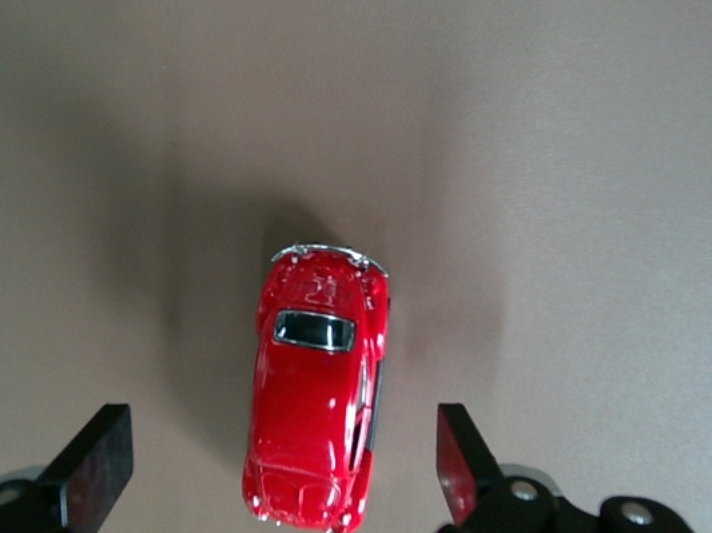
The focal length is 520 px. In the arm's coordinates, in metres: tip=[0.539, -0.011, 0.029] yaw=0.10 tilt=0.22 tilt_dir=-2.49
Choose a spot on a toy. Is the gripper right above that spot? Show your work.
Toy: pixel (318, 406)
Going straight down, the gripper lands at: (285, 414)
Gap right in the picture: about 0.012 m
Gap up in the picture: about 0.009 m
Picture right, in the arm's axes = (cos(yaw), sin(yaw)) = (cos(0.10), sin(0.10)) = (0.995, 0.100)
Picture up, in the arm's axes = (-sin(yaw), cos(yaw)) = (-0.100, 0.995)
Move = gap right * picture right + gap up * picture up = 0.012 * (0.995, 0.100) + 0.009 * (-0.100, 0.995) = (0.011, 0.010) m
Goal = tip + move = (0.539, -0.011) + (0.011, 0.010) = (0.550, -0.001) m
Distance to move = sqrt(0.011^2 + 0.010^2) = 0.015 m
Lined up (within 0.02 m)? 0.015 < 0.02, so yes
